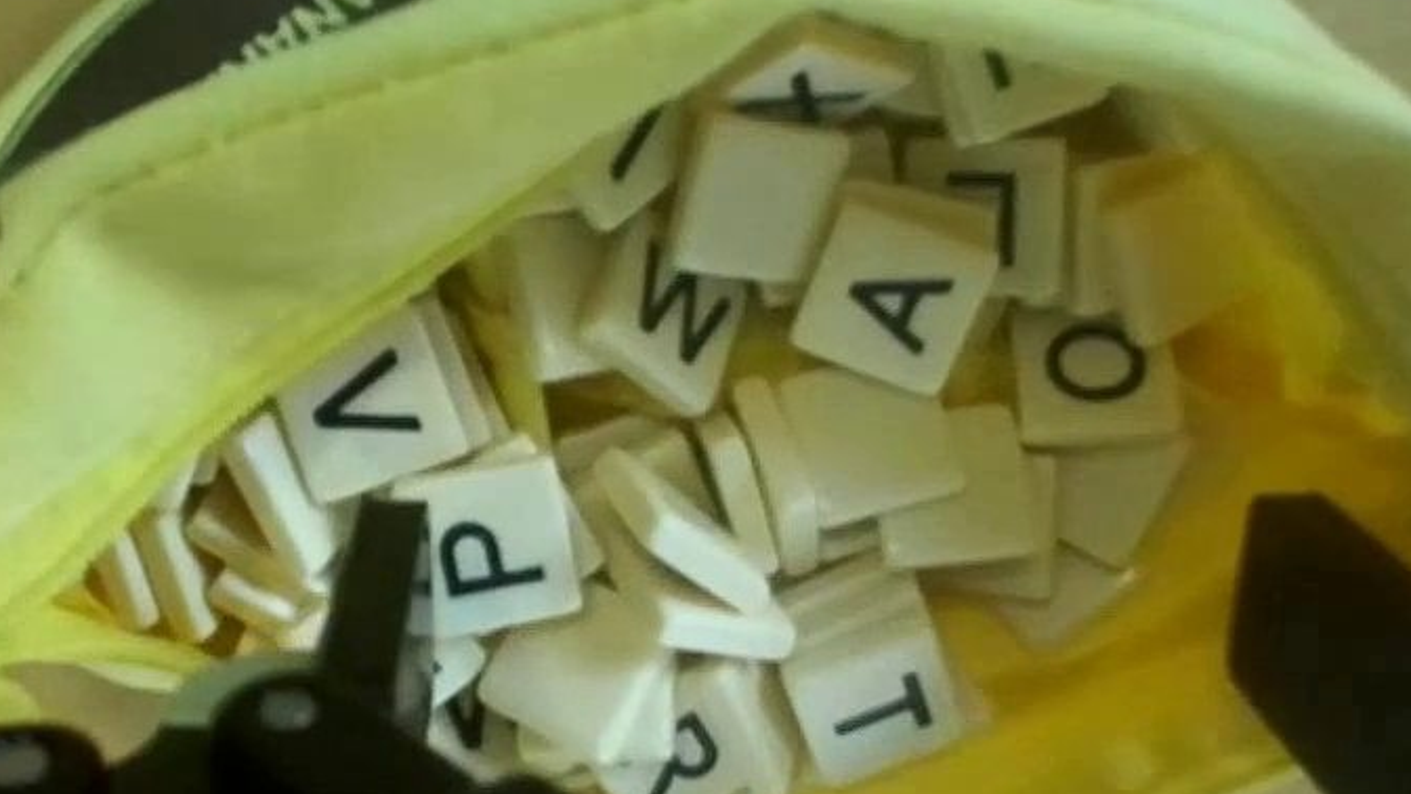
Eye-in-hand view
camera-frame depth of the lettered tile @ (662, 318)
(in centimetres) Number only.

17.6

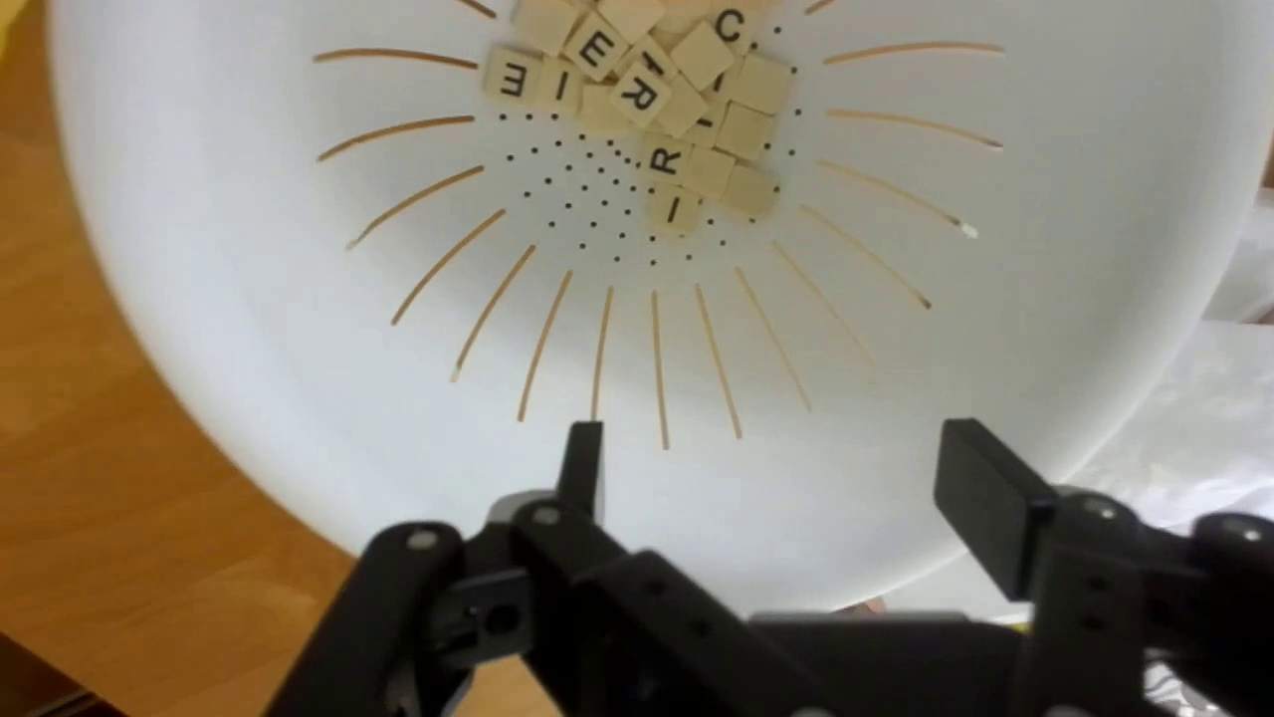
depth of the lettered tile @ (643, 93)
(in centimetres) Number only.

28.7

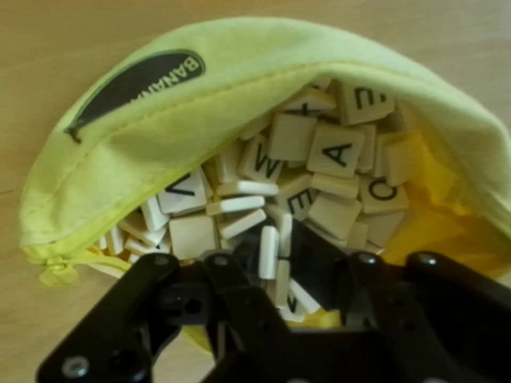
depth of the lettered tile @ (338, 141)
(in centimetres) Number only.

15.7

